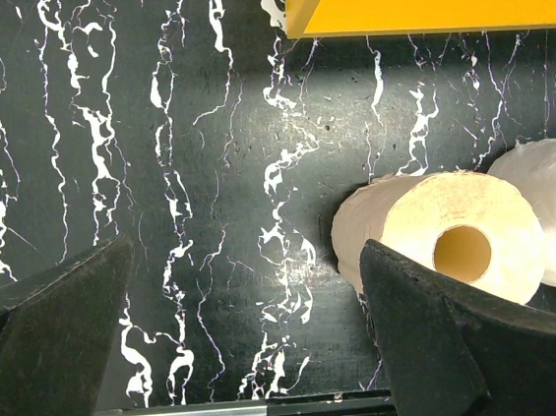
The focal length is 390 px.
Measured from the fingertips, the fat tan roll at (466, 225) is 17.3 cm away.
The arm's lateral step to align the jaws with the bare white roll at (536, 166) is 22.6 cm right.
